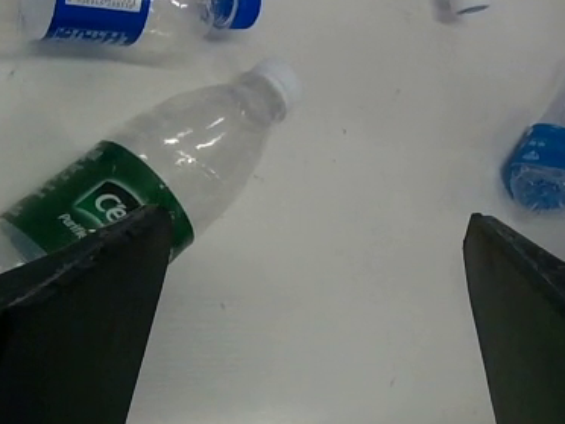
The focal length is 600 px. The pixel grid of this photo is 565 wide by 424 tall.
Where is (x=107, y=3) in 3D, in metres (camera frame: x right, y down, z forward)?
(-0.076, -0.090, 0.258)

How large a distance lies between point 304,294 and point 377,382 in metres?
0.090

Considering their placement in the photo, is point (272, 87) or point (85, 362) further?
point (272, 87)

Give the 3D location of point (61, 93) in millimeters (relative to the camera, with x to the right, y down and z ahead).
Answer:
(-108, -59, 300)

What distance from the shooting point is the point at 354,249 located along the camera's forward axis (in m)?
0.407

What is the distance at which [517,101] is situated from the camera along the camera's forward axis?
0.523 metres

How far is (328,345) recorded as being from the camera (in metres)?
0.392

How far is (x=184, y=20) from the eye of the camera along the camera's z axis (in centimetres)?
29.3

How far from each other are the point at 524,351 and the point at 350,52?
1.103 ft

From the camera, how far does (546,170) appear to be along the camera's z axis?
47.2 cm

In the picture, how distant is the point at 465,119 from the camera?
0.480 meters

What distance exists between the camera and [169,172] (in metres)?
0.264

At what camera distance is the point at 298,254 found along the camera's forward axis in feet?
1.247

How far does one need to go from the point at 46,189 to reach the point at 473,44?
376 millimetres

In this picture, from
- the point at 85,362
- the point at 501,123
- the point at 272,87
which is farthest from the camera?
the point at 501,123

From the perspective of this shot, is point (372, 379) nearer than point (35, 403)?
No

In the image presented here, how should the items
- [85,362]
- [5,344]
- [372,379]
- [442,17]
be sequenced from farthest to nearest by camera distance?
[442,17], [372,379], [85,362], [5,344]

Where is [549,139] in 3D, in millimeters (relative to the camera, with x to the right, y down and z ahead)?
(231, -62, 494)

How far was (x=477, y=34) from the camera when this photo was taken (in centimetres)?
49.3

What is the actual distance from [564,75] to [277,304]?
40.5 cm

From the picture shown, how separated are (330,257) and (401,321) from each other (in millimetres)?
81

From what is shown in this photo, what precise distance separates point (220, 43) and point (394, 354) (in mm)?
243

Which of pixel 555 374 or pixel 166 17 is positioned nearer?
pixel 555 374
